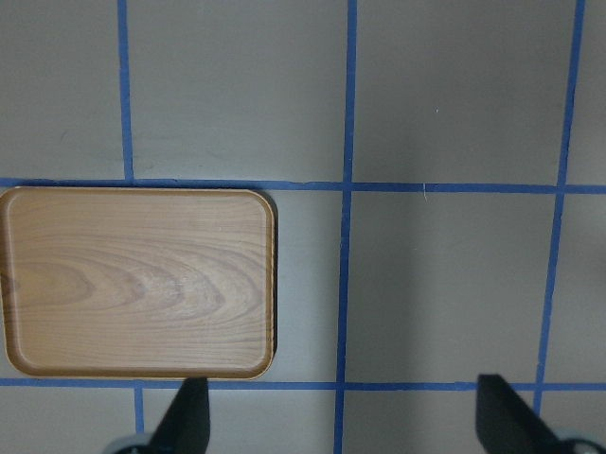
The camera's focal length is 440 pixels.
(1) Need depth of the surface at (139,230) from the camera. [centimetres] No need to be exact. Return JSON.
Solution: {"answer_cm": 50}
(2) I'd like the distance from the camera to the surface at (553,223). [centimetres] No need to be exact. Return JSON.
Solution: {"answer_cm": 50}
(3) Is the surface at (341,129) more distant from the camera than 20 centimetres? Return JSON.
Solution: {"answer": true}
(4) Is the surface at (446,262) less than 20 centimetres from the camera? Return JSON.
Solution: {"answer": false}
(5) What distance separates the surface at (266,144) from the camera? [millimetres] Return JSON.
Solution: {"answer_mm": 485}
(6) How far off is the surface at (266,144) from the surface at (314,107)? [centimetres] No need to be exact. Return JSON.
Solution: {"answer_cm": 7}
